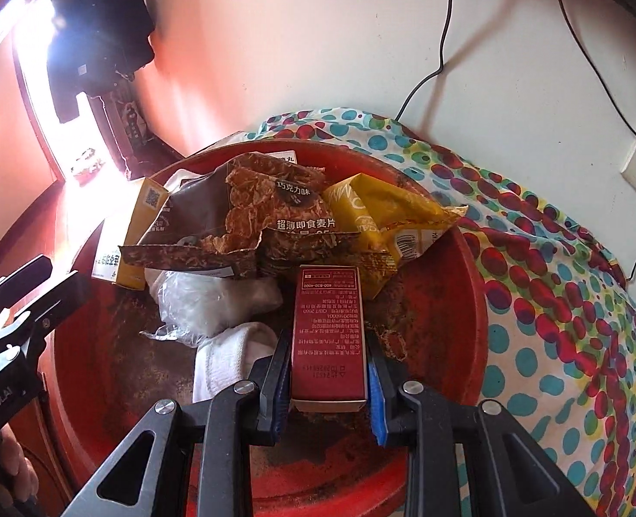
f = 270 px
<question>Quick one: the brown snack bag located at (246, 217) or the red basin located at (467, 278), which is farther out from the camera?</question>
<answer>red basin</answer>
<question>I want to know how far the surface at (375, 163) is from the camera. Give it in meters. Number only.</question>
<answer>0.22</answer>
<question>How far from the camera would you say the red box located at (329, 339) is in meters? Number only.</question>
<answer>0.09</answer>
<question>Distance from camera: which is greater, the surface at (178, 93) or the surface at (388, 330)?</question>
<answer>surface at (178, 93)</answer>
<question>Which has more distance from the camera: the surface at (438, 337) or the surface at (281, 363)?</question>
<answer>surface at (438, 337)</answer>
